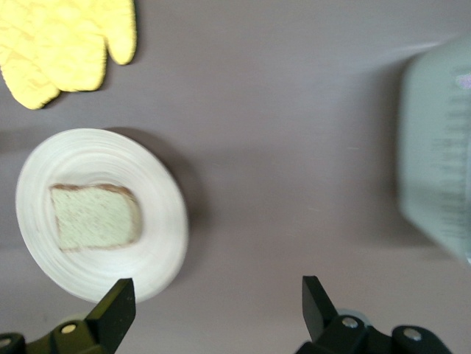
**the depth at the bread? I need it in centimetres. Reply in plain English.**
The estimated depth of the bread from the camera is 46.1 centimeters.

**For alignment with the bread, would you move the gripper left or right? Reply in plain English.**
Horizontally, the bread is offset from the gripper to the left.

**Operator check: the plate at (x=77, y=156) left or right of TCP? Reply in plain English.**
From the hand's current position, the plate is to the left.

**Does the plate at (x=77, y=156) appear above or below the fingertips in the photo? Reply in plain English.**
The plate at (x=77, y=156) appears above the fingertips in the photo.

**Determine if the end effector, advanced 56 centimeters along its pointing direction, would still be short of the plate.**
No.

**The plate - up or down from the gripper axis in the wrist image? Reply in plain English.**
Per the wrist feed, pointing the jaws at the plate needs a move up.

